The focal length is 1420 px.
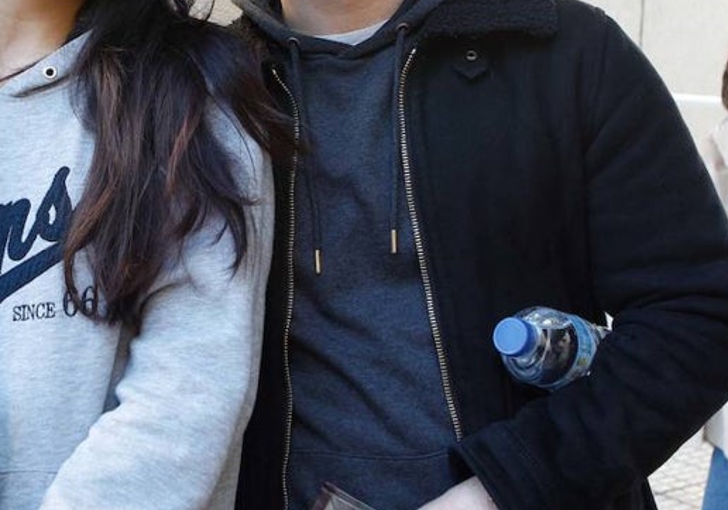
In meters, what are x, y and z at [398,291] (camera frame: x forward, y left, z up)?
(1.80, -0.04, -0.05)

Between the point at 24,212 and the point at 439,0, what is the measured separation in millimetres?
585

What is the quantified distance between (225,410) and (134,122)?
351mm

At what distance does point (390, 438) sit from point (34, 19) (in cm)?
69

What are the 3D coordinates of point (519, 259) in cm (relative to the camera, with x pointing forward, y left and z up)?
(180, -19, 0)

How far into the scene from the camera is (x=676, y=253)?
1784 mm

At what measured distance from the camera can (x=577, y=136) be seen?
5.91 feet

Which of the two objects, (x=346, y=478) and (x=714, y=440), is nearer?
(x=346, y=478)

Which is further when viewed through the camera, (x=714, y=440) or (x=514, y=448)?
(x=714, y=440)

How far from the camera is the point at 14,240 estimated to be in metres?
1.63

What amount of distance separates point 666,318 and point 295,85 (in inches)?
21.2

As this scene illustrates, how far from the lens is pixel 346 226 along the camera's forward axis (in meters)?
1.81

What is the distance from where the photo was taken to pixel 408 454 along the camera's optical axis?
178cm

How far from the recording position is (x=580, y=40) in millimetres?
1820

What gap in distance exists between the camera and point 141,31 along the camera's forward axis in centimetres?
175

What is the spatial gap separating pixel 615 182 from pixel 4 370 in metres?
0.77

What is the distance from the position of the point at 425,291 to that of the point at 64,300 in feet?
1.49

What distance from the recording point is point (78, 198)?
5.34 ft

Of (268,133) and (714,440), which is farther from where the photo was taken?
(714,440)

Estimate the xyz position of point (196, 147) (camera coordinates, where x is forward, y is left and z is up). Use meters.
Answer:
(1.64, 0.19, 0.12)

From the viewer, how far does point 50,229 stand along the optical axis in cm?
162
